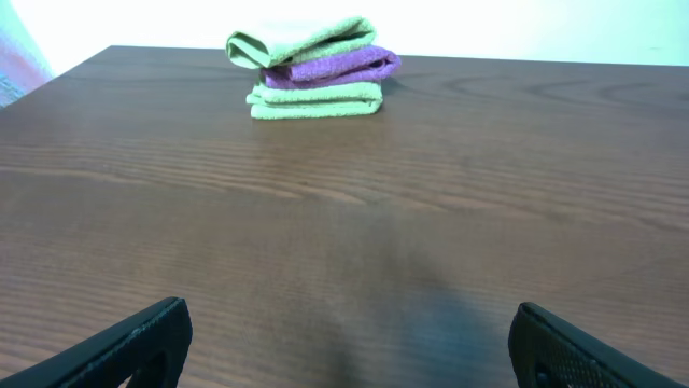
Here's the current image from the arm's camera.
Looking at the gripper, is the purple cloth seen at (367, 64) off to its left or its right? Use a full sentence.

To grasp the purple cloth seen at (367, 64), the jaws have to slide right.

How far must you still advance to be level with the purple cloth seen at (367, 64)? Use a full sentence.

The remaining forward travel before the fingers are even with the purple cloth seen at (367, 64) is 367 mm.

